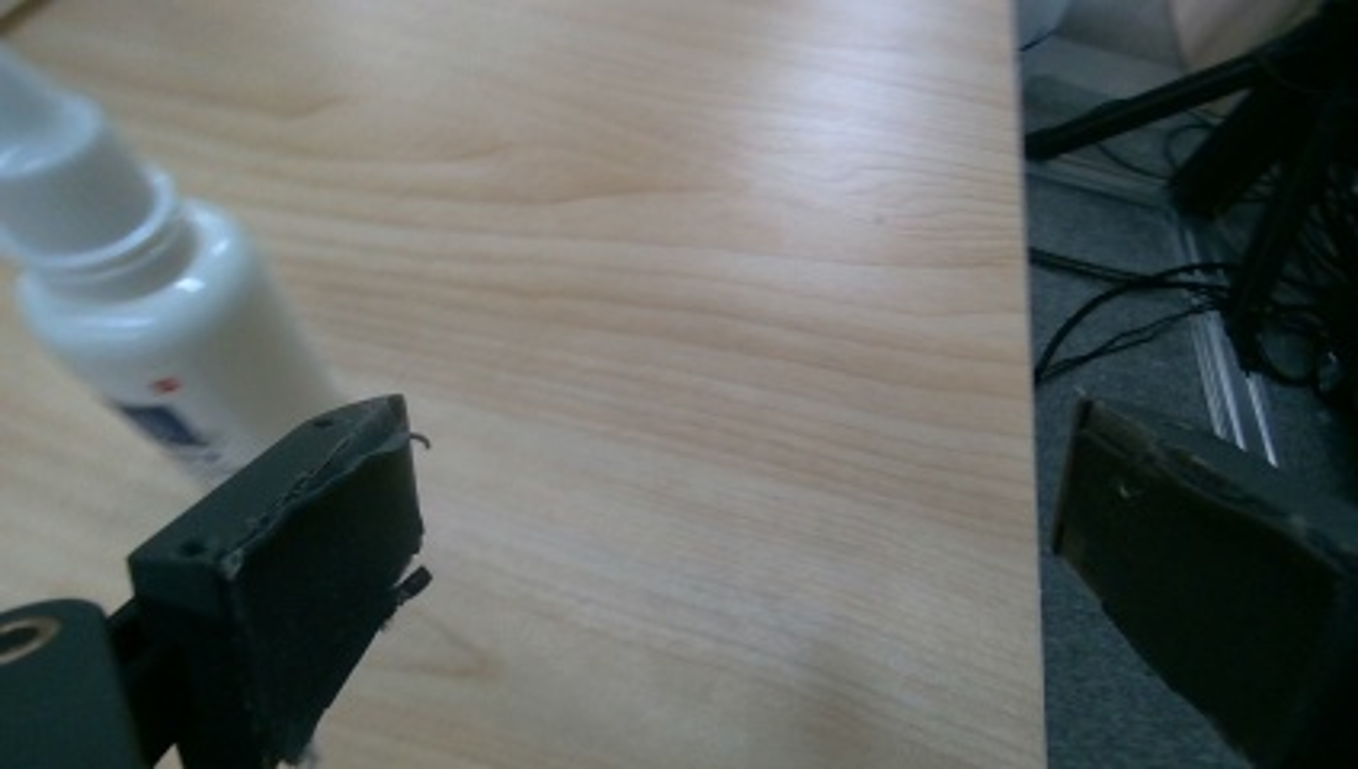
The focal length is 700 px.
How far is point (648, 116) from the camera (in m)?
0.207
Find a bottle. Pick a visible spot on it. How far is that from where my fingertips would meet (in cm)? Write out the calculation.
Where the fingertips would meet: pixel (732, 424), depth ≈ 11.2 cm
Bottle: pixel (142, 322), depth ≈ 9.3 cm
Forward = object depth - fingertip depth = 9.3 - 11.2 = -1.9 cm
Right of the fingertips ≈ -8.1 cm
Down from the fingertips ≈ -1.5 cm
Total distance = √(forward² + right² + down²) = √((-1.9)² + (-8.1)² + (-1.5)²) = 8.5 cm
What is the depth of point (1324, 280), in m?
1.008
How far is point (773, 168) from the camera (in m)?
0.200
